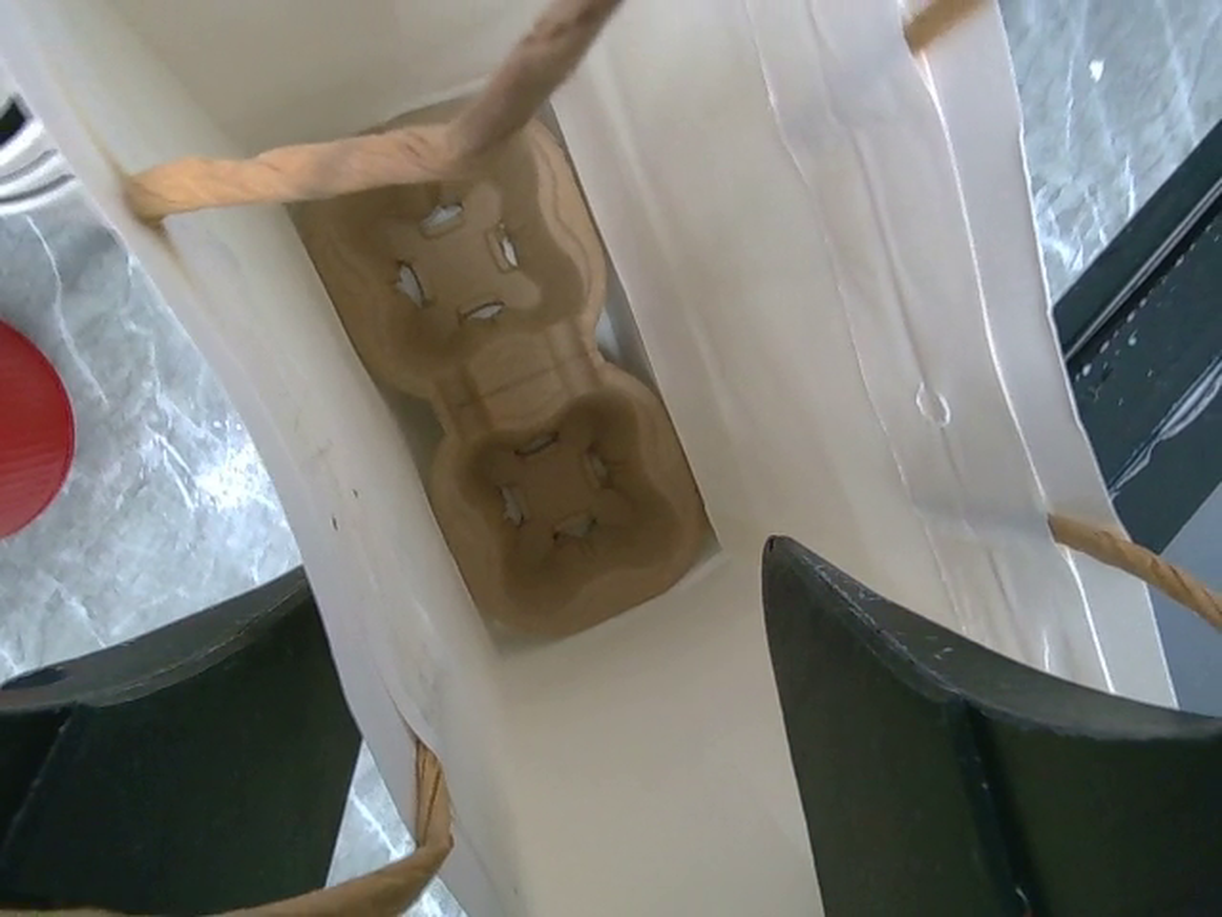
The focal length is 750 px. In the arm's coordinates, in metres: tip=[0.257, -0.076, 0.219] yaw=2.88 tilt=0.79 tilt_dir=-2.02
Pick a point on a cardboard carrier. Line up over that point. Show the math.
Cardboard carrier: pixel (545, 348)
Where the gripper would land: (525, 461)
Offset right in the image ~ 0.007 m
Offset up in the image ~ 0.047 m
Image right, in the arm's axes = (cos(yaw), sin(yaw)) = (cos(2.88), sin(2.88)) = (-0.966, 0.259)
Image up, in the arm's axes = (-sin(yaw), cos(yaw)) = (-0.259, -0.966)
Move = offset right * image right + offset up * image up = 0.007 * (-0.966, 0.259) + 0.047 * (-0.259, -0.966) = (-0.019, -0.044) m
Goal = tip + move = (0.257, -0.076) + (-0.019, -0.044) = (0.238, -0.120) m
Distance to move = sqrt((-0.019)**2 + (-0.044)**2) = 0.048 m
Lined up before the move (within 0.02 m)? 0.048 >= 0.02, so no
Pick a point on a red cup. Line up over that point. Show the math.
Red cup: pixel (35, 409)
Where the gripper would land: (525, 461)
Offset right in the image ~ -0.193 m
Offset up in the image ~ 0.023 m
Image right, in the arm's axes = (cos(yaw), sin(yaw)) = (cos(2.88), sin(2.88)) = (-0.966, 0.259)
Image up, in the arm's axes = (-sin(yaw), cos(yaw)) = (-0.259, -0.966)
Move = offset right * image right + offset up * image up = -0.193 * (-0.966, 0.259) + 0.023 * (-0.259, -0.966) = (0.180, -0.072) m
Goal = tip + move = (0.257, -0.076) + (0.180, -0.072) = (0.437, -0.148) m
Distance to move = sqrt(0.180**2 + (-0.072)**2) = 0.194 m
Lined up before the move (within 0.02 m)? 0.194 >= 0.02, so no
